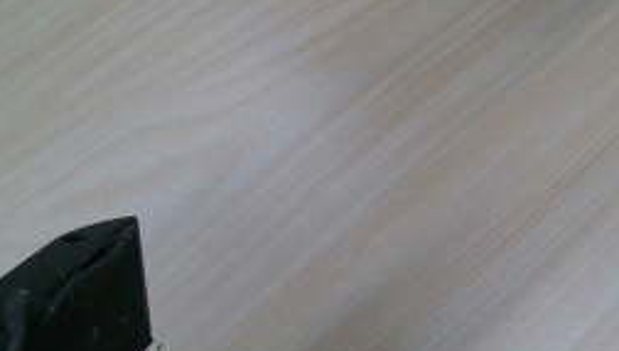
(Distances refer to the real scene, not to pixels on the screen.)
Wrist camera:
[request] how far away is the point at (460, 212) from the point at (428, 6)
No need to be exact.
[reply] about 0.09 m
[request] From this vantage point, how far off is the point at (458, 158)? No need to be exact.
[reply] about 0.20 m
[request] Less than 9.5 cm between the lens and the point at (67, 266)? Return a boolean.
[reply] true
